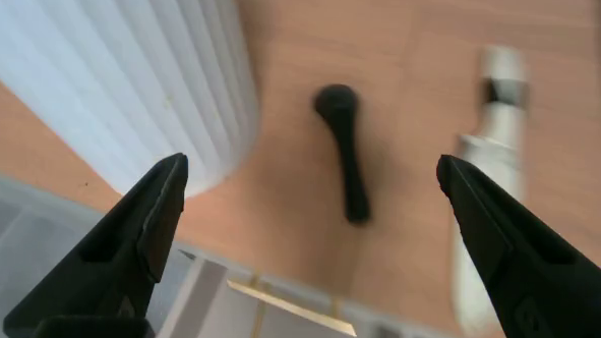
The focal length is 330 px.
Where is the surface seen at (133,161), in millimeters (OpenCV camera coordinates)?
(-115, -5, 226)

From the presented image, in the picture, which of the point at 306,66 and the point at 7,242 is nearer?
the point at 306,66

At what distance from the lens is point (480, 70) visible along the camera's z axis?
372 mm

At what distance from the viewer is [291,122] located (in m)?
0.329

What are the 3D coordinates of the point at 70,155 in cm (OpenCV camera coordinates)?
(-22.2, -1.3, 31.3)

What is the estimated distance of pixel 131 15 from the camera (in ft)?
0.496

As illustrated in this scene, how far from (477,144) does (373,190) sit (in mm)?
112

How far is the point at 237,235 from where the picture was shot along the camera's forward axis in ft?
0.899

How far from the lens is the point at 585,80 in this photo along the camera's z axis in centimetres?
36.1

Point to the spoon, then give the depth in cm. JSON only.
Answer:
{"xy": [343, 163], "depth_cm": 29.0}

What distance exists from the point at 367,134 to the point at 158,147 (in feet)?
0.631

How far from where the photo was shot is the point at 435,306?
0.249 m

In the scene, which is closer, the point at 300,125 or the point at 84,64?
the point at 84,64

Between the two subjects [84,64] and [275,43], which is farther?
[275,43]

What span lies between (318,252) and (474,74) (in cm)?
26.4

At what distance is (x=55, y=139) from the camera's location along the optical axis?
0.324m

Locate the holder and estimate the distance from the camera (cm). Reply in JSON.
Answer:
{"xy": [140, 80], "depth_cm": 17.8}

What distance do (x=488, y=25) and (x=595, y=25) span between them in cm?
12.0

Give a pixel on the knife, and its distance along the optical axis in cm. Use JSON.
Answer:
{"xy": [493, 158], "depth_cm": 29.5}

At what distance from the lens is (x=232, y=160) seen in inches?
11.24
